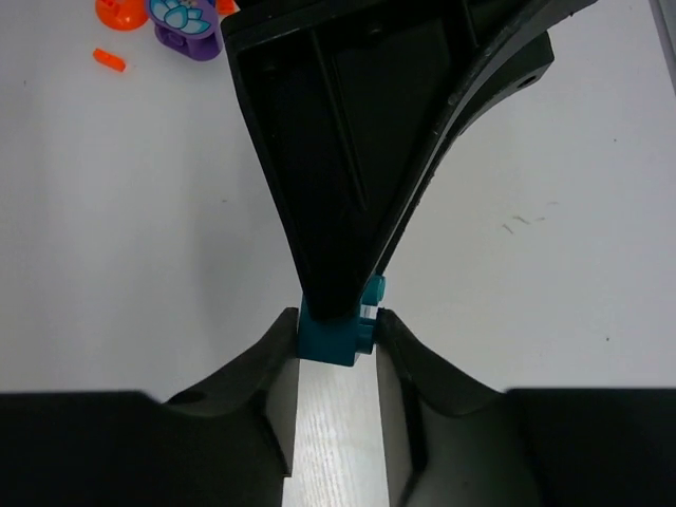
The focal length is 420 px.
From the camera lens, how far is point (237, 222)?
0.35m

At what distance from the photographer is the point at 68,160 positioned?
1.123ft

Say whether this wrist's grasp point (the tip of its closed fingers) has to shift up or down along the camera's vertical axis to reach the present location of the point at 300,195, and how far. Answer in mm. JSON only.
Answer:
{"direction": "up", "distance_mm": 39}

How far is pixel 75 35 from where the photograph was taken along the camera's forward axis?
1.186ft

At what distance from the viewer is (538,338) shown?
1.240 ft

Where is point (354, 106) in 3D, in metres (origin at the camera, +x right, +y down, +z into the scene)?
(0.002, -0.041, 0.111)

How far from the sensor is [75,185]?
34.0cm

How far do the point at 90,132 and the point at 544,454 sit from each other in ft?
1.35

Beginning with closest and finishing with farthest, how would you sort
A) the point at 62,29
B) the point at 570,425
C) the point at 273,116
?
1. the point at 570,425
2. the point at 273,116
3. the point at 62,29

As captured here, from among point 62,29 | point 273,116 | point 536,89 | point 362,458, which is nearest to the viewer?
point 273,116

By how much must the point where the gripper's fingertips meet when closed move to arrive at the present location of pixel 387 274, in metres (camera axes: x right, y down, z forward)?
(0.039, -0.008, 0.218)

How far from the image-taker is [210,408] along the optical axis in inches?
2.58

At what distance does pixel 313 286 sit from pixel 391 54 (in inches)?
2.65

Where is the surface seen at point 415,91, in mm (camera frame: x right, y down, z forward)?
(19, -44, 110)

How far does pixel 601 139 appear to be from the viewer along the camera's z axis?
1.397 feet

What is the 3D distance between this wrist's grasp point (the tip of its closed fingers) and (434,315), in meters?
0.23

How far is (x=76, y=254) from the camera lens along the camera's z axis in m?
0.33

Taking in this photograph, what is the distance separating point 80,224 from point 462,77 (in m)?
0.34

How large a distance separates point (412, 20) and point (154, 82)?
13.13 inches

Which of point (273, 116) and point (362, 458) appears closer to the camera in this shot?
point (273, 116)

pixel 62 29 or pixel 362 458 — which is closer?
pixel 362 458

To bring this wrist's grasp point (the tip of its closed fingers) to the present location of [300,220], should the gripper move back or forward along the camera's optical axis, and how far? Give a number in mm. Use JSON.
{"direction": "back", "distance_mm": 29}

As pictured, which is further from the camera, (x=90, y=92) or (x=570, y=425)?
(x=90, y=92)

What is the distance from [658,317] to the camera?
40.1 cm

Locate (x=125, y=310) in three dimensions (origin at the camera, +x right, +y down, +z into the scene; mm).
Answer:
(-176, 41, 329)

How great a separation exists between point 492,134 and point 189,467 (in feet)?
1.37

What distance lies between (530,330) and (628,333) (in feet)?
0.34
